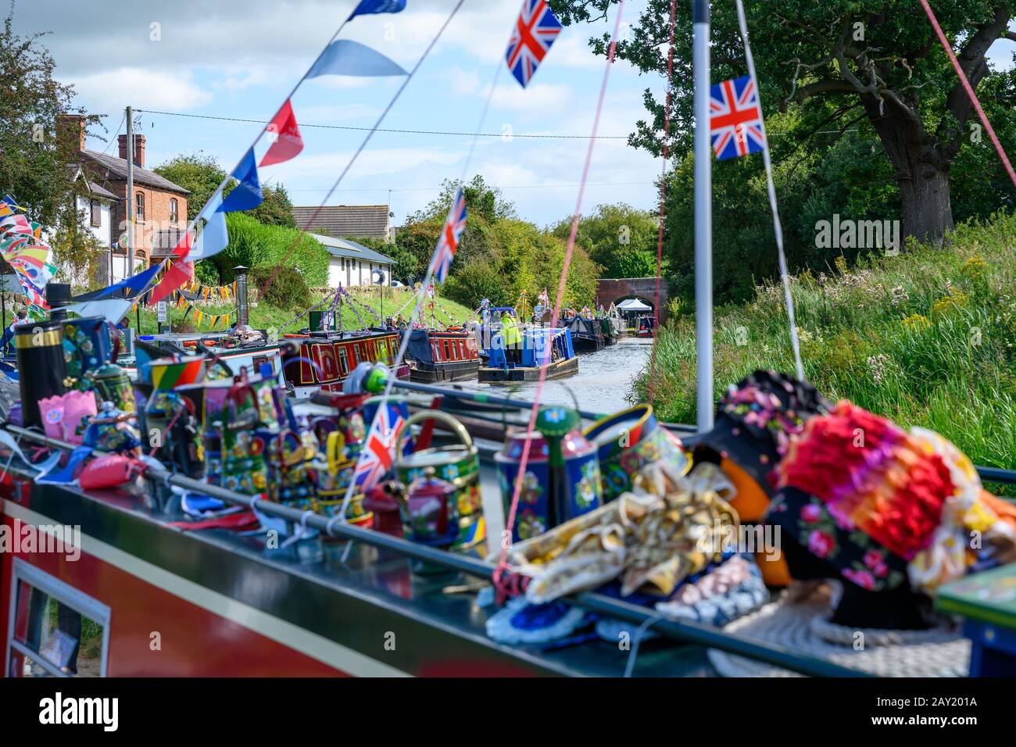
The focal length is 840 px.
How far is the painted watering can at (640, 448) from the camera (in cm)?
253.5
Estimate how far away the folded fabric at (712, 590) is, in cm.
209.2
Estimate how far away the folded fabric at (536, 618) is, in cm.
212.9
